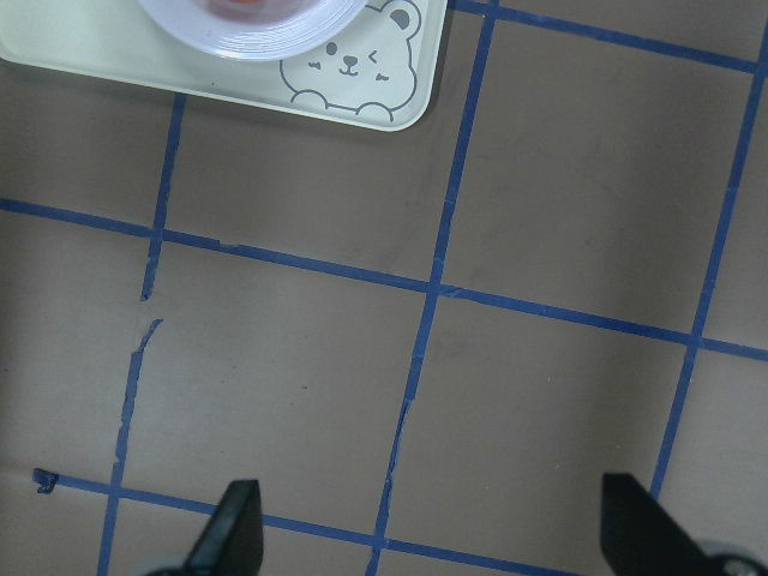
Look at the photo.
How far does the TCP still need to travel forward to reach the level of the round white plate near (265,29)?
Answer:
About 32.8 cm, forward only.
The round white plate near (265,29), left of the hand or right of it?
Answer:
The answer is left.
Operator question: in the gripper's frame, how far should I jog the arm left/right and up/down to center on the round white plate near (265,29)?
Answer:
Move the gripper 11.3 cm to the left and 23.6 cm up.
